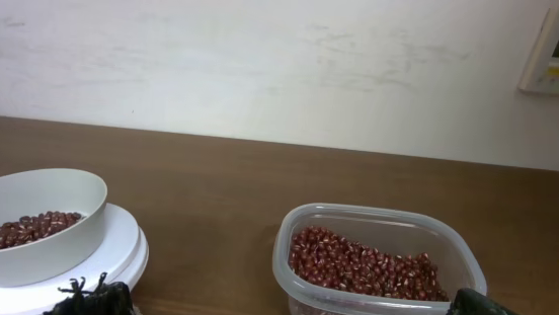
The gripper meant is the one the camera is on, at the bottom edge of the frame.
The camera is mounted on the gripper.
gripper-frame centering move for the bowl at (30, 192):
Left 0.251 meters, then down 0.066 meters.
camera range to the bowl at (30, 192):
0.308 meters.
